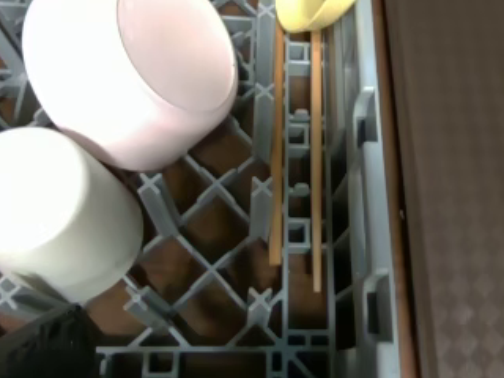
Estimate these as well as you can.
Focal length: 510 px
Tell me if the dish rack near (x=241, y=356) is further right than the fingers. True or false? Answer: False.
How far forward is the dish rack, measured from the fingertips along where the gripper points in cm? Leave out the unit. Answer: 14.4
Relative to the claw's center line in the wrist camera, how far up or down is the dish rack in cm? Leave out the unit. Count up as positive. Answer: -16.4
